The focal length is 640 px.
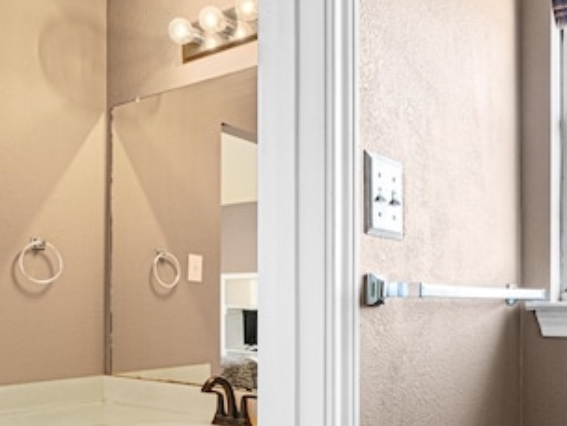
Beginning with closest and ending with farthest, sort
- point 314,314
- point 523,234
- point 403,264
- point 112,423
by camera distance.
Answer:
point 314,314 < point 403,264 < point 523,234 < point 112,423

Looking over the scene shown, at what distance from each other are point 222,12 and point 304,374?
65.0 inches

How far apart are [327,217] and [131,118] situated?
182 centimetres

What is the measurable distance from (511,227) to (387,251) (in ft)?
2.03

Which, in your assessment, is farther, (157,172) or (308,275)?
(157,172)

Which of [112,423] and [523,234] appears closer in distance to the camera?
[523,234]

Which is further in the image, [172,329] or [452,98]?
[172,329]

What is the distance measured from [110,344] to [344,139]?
188cm

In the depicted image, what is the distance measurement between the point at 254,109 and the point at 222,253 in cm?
48

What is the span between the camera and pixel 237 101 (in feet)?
7.26

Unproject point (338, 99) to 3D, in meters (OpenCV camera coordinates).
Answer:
(0.08, -0.16, 0.95)

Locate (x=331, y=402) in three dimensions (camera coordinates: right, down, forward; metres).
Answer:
(0.07, 0.27, 0.89)

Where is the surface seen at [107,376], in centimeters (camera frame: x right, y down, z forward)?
(-69, 65, 253)

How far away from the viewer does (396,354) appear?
3.49 ft

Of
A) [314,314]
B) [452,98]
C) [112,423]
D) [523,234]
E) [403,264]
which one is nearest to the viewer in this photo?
[314,314]

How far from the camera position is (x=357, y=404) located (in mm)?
919

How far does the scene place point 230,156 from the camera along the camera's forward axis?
2.19 meters

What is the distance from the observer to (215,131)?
89.2 inches

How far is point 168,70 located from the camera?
8.07 ft

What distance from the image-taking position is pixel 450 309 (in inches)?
48.9

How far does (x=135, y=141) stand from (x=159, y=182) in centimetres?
22

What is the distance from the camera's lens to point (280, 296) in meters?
0.94

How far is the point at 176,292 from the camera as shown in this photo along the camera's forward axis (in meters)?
2.33
